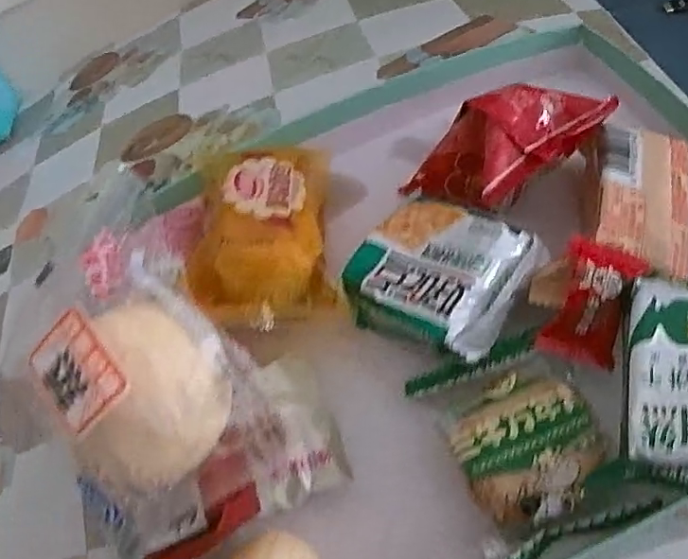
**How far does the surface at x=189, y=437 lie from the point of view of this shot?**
15.5 cm

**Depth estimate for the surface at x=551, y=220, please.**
24.8 cm

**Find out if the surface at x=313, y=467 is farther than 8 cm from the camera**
Yep

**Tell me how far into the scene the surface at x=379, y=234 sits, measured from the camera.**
23.0 cm

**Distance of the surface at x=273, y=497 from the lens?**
19.3 cm

